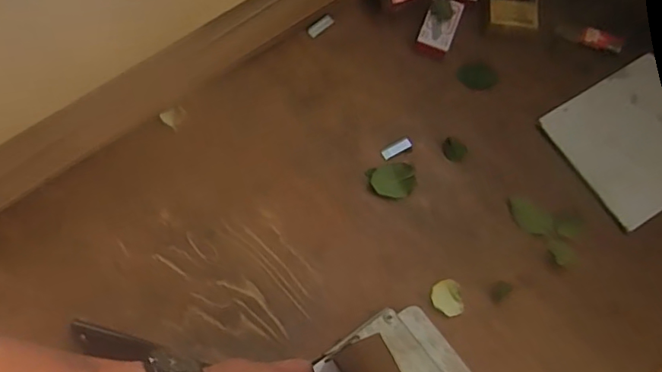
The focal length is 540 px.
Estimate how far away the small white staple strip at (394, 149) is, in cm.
59.5
